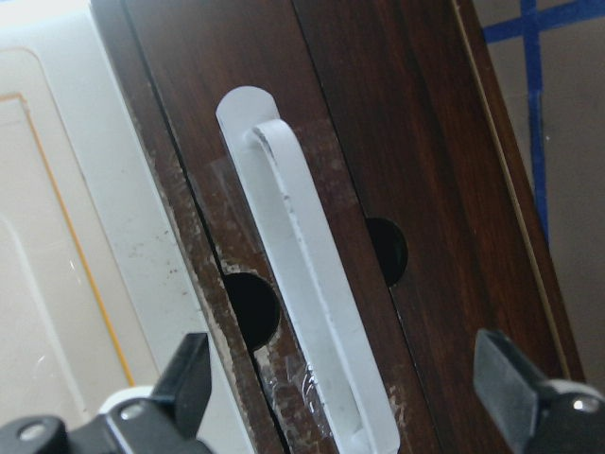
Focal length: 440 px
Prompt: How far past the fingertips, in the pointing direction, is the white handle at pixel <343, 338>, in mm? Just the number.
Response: 26

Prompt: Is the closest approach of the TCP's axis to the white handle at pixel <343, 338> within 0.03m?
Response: yep

